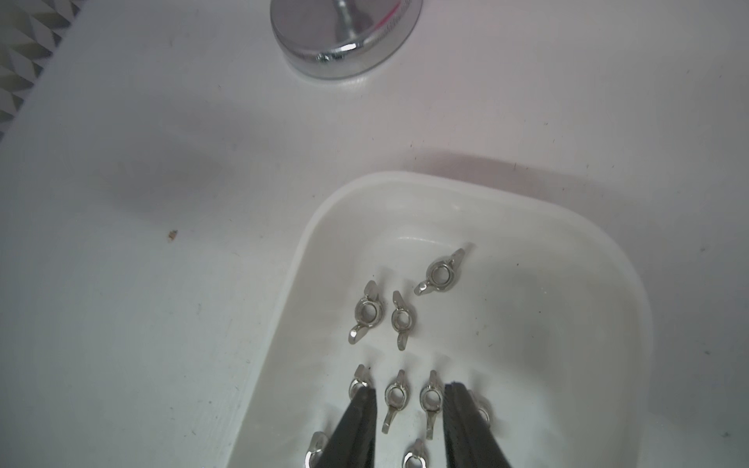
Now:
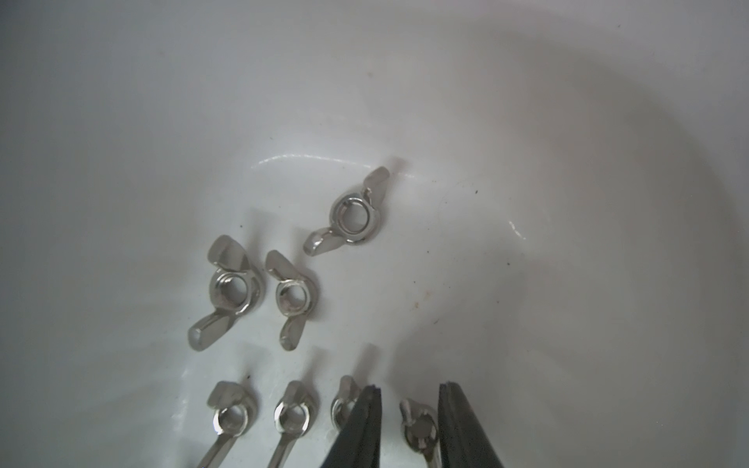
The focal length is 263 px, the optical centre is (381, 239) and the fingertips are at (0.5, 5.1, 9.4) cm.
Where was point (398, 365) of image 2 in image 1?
[464, 371]
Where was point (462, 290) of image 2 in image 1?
[503, 325]
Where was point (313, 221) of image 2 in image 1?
[415, 275]
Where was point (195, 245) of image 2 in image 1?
[349, 284]
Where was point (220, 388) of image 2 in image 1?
[360, 368]
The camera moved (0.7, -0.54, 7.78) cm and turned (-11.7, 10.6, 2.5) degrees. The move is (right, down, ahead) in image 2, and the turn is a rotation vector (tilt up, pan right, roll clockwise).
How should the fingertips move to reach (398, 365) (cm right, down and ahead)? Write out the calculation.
In image 1: (464, 371)
Lens distortion: small
Without the rotation = (464, 371) rotated by (11.7, -10.6, -2.5) degrees = (413, 303)
Parallax in y = 303 − 365 = -62 px
Pixels from centre = 303 − 239 = 64 px
Depth = (focal length × move down − pixels from centre × move ahead) / parallax = (263 × (-0.54) − 64 × 7.78) / (-62) = (-142.02 − 497.92) / (-62) = -639.94 / (-62) = 10.3 cm
Right of the camera ≈ 0.7 cm
Down from the camera ≈ 4.6 cm
Offset = (right, down, depth) − fingertips = (0.7, 4.6, 10.3) − (0.5, 5.1, 9.4) = (0.2, -0.5, 0.9) cm
Between the fingers? maybe
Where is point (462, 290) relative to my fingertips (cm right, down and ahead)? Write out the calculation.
In image 1: (503, 325)
Lens distortion: small, but non-square pixels can throw off triangulation
Estimated depth ≈ 10.3 cm
Right of the camera = (x − centre x) × depth / focal length = (462 − 381) × 10.3 / 263 = 3.2 cm
Down from the camera = (y − centre y) × depth / focal length = (290 − 239) × 10.3 / 263 = 2.0 cm
Offset = (right, down, depth) − fingertips = (3.2, 2.0, 10.3) − (0.5, 5.1, 9.4) = (2.7, -3.1, 0.9) cm
Between the fingers? no
